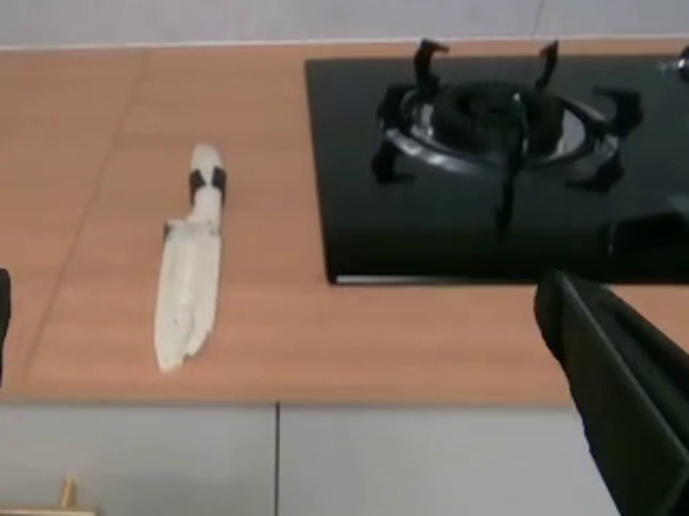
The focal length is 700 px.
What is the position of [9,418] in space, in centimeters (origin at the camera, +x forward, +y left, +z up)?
(41.7, 21.7, -10.4)

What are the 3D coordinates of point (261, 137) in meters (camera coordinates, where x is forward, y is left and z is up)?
(0.663, 0.081, 0.113)

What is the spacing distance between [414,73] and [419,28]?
13.3 cm

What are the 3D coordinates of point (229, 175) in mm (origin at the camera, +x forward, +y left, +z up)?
(603, 102, 71)

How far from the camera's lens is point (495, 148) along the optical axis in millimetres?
641

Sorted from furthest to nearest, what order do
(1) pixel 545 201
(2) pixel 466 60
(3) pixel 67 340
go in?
1. (2) pixel 466 60
2. (1) pixel 545 201
3. (3) pixel 67 340

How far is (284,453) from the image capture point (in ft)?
1.51

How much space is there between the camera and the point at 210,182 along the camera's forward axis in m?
0.55

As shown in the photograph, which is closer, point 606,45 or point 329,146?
point 329,146

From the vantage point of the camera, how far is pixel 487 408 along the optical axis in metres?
0.43

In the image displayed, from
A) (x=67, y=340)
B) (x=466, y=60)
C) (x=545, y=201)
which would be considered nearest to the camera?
(x=67, y=340)

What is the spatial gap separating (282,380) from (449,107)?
359mm

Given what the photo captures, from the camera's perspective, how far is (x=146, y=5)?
2.758 feet

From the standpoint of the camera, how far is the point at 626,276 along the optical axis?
521 mm

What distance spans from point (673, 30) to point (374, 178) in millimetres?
530

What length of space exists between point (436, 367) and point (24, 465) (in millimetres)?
291

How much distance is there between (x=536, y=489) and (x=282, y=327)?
0.713 feet

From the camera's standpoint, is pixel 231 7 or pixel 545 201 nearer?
pixel 545 201

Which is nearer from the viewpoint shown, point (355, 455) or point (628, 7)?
point (355, 455)

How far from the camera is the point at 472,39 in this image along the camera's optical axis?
90.7cm

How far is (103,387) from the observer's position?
1.291 feet

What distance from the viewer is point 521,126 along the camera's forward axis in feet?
2.13

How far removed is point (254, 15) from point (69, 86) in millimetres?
248
